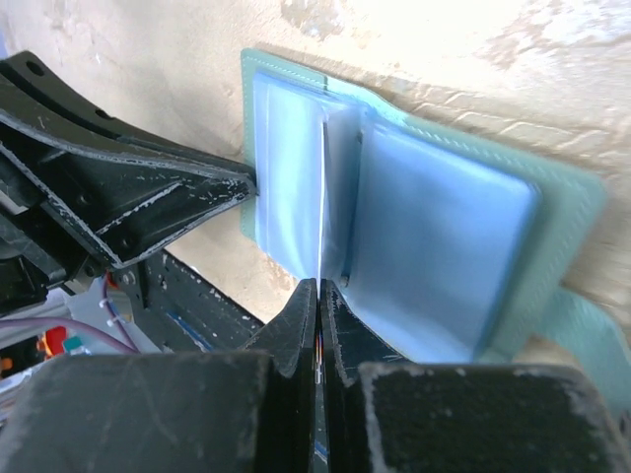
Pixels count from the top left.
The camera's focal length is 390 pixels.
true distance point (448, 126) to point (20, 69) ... 18.2 centimetres
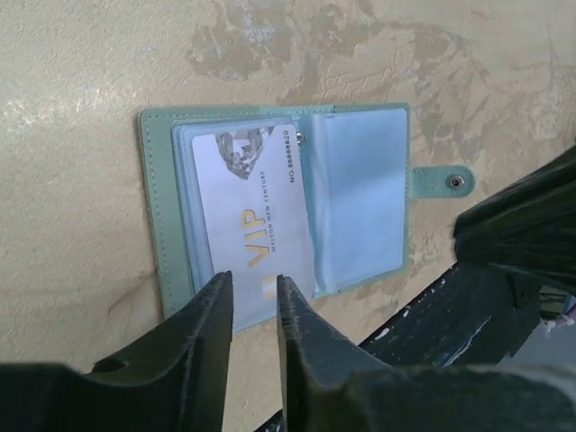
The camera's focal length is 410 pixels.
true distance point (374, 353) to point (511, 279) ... 18.4 centimetres
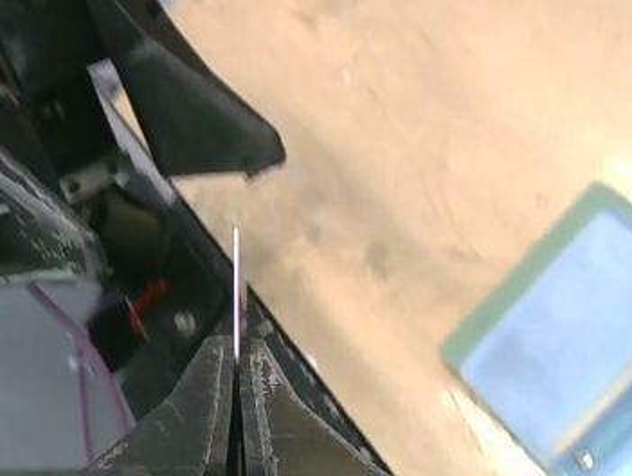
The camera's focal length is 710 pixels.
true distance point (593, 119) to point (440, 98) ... 9.1 centimetres
